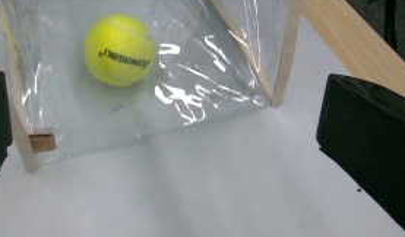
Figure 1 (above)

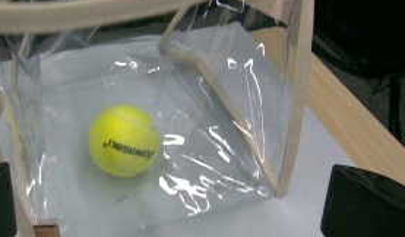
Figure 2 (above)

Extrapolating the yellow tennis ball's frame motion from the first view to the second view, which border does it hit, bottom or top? bottom
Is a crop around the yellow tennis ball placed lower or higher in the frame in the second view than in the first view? lower
